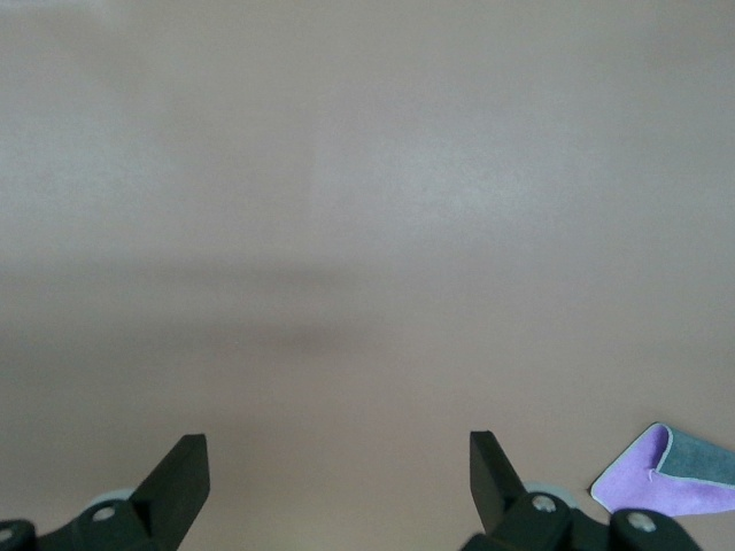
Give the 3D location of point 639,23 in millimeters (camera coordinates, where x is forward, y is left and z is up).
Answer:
(566, -345, 326)

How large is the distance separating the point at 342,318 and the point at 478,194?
9.98 inches

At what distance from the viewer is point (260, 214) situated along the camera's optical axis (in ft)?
2.012

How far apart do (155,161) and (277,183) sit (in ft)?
0.559

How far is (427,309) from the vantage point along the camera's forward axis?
2.055 feet

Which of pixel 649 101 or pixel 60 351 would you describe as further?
pixel 60 351

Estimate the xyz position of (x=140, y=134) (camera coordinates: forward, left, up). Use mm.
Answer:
(602, 314, 194)

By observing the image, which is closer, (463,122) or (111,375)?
(463,122)

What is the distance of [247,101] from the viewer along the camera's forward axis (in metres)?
0.593

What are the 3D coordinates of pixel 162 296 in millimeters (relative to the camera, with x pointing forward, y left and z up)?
(632, 297, -28)

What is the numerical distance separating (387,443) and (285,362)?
19.3 centimetres

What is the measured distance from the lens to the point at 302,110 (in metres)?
0.593

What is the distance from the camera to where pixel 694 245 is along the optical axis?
604 millimetres

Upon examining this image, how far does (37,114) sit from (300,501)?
66.4 centimetres

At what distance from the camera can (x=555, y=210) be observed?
602 millimetres

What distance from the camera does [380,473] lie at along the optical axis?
2.172ft

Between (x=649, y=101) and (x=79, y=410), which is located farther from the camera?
(x=79, y=410)

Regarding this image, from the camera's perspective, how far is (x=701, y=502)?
643 mm

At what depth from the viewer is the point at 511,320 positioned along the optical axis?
0.626m

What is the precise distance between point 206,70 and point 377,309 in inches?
15.60

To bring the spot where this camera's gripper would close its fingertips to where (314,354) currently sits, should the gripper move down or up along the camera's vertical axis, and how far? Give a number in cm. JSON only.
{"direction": "down", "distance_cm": 5.1}

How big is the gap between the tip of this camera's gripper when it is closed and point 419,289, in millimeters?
468

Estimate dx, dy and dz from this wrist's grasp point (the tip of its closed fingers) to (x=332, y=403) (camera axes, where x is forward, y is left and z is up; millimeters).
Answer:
(485, 45, -125)

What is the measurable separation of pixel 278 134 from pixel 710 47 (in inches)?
22.47

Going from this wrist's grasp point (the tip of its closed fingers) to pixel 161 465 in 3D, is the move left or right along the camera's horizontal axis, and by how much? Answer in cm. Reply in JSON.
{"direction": "left", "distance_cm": 5.0}
